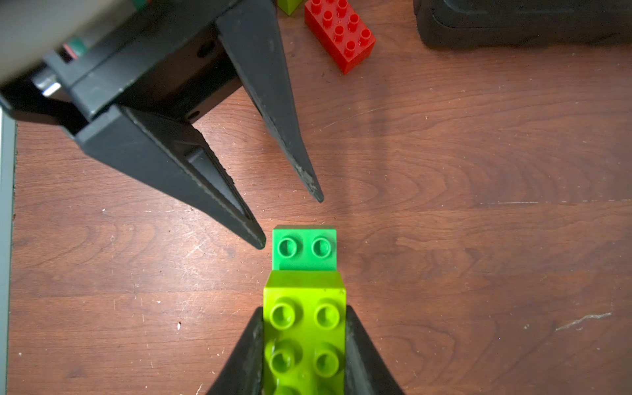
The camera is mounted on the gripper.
Input: Looking at this photo, what's the depth of the spot at (214, 173)?
A. 174 millimeters B. 113 millimeters
Output: B. 113 millimeters
Input: Depth to the spot at (131, 302), please.
A. 71 millimeters B. 42 millimeters C. 203 millimeters D. 120 millimeters
Output: C. 203 millimeters
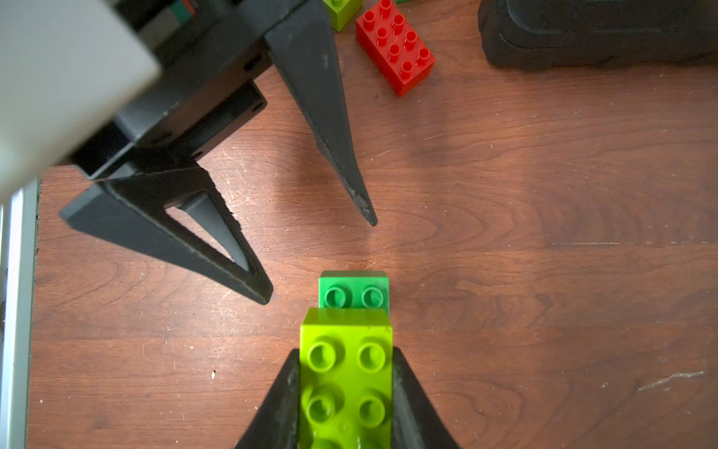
Input: Looking at this photo, what's the depth of the spot at (201, 306)?
A. 787 millimeters B. 210 millimeters C. 506 millimeters D. 326 millimeters
Output: B. 210 millimeters
Input: Depth to the spot at (79, 58), please.
A. 71 millimeters B. 46 millimeters C. 108 millimeters D. 164 millimeters
Output: B. 46 millimeters
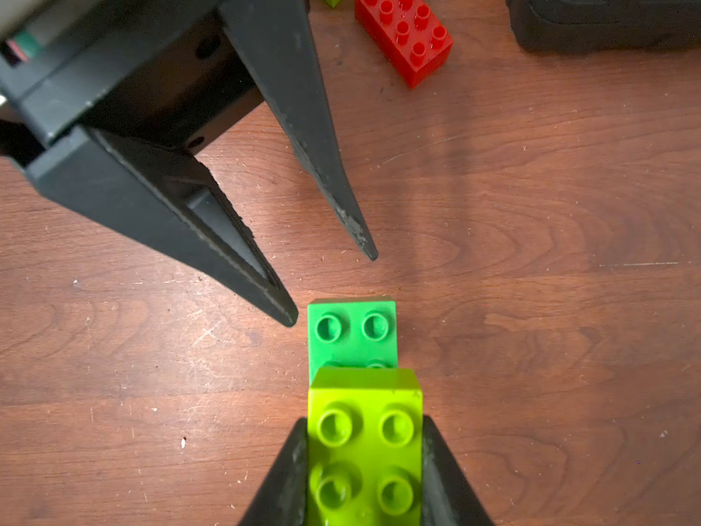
Input: Looking at this photo, what's the depth of the spot at (297, 287)?
A. 208 millimeters B. 135 millimeters
Output: A. 208 millimeters
Input: Depth to the spot at (242, 15), please.
A. 309 millimeters B. 192 millimeters C. 74 millimeters D. 119 millimeters
Output: C. 74 millimeters
